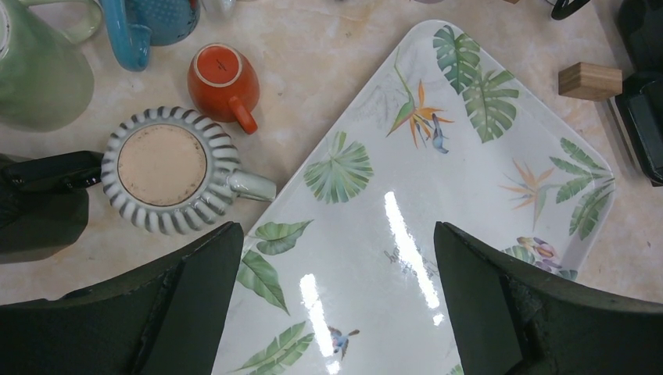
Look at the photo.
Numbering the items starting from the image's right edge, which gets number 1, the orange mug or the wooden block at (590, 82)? the wooden block
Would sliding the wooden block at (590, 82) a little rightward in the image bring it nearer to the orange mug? no
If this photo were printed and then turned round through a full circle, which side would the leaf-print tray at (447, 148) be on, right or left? right
